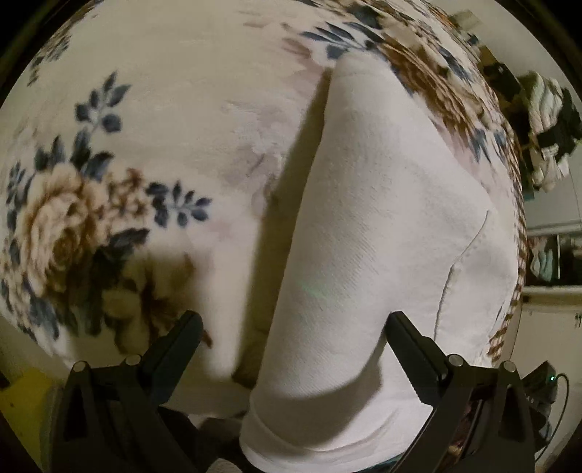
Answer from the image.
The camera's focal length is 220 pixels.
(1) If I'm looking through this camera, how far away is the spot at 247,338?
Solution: 11.4 centimetres
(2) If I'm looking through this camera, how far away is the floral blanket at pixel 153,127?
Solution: 9.4 centimetres
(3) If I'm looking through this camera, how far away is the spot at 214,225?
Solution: 10.8 centimetres
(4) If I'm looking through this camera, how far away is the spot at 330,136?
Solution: 9.7 centimetres
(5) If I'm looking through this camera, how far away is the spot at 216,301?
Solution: 11.0 centimetres
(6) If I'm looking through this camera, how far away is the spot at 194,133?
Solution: 10.1 centimetres
